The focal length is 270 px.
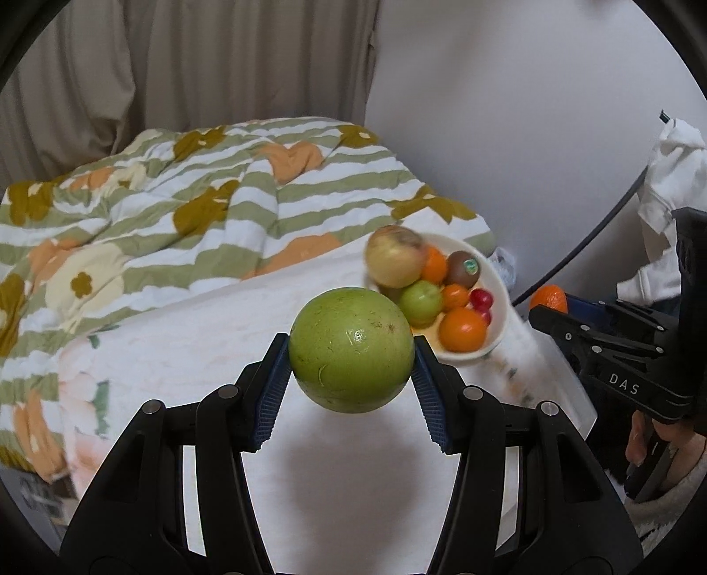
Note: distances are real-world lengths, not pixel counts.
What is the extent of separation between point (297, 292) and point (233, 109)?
1.182 m

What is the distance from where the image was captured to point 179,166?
2.449ft

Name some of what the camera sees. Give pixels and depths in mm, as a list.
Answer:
- bowl (497, 310): 337 mm
- large green fruit (351, 350): 87 mm
- white table (186, 354): 252 mm

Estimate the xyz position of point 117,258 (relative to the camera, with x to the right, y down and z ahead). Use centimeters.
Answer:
(-56.9, -2.9, 47.8)

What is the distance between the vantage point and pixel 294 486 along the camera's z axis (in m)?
0.192

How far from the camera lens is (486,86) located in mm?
651

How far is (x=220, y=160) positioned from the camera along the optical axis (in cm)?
79.1

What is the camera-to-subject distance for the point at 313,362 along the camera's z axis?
0.089 metres

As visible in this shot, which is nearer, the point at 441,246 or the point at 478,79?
the point at 441,246

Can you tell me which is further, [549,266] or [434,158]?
[434,158]

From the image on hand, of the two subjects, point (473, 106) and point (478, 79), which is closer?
point (478, 79)

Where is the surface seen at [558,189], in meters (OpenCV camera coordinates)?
(0.591, -0.233, 0.586)

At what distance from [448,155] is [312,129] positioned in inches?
21.59

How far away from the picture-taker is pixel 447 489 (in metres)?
0.203

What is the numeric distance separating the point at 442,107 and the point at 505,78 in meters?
0.299

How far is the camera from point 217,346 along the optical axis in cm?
26.8

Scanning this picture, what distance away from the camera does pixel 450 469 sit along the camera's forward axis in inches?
8.59

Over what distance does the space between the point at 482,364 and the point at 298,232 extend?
0.497m
